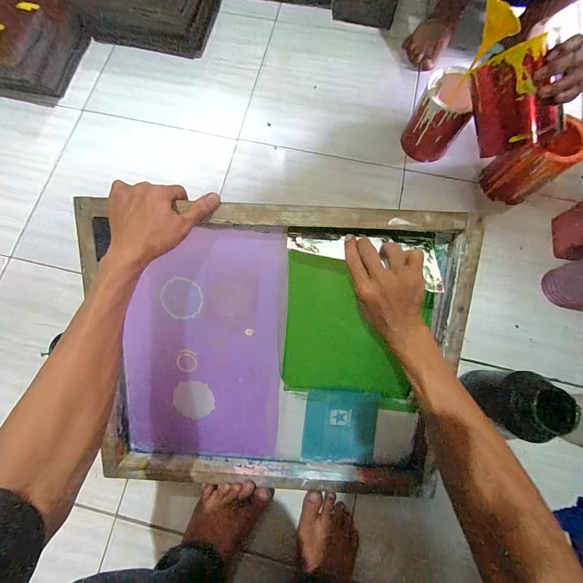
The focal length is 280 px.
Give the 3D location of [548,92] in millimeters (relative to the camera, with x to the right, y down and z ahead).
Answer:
(358, -277, 411)

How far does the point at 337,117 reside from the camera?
696mm

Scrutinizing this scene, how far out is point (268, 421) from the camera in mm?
482

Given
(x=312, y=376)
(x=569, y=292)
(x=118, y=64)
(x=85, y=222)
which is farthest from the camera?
(x=118, y=64)

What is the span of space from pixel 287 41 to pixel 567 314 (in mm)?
906

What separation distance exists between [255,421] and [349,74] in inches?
32.07

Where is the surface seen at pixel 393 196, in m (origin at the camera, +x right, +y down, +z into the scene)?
(0.229, -0.213, 0.653)

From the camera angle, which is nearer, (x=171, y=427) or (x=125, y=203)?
(x=125, y=203)

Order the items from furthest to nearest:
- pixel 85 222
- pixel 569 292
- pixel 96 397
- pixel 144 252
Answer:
pixel 569 292
pixel 85 222
pixel 144 252
pixel 96 397

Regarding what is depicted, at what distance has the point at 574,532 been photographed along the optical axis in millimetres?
486

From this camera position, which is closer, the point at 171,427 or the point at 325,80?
the point at 171,427

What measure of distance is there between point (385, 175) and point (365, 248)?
1.308ft

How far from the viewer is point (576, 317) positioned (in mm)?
570

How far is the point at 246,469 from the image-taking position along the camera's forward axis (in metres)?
0.474

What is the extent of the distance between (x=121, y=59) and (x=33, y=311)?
0.641 m

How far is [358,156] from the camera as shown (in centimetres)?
69.0

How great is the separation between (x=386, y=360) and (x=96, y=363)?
39.3 cm

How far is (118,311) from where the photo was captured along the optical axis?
31.2cm

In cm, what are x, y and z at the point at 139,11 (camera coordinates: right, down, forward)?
(-36.5, -66.6, 67.2)

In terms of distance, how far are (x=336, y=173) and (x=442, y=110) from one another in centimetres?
23.6

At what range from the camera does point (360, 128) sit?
0.690m

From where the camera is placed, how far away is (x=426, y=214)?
1.255 ft

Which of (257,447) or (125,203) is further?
(257,447)
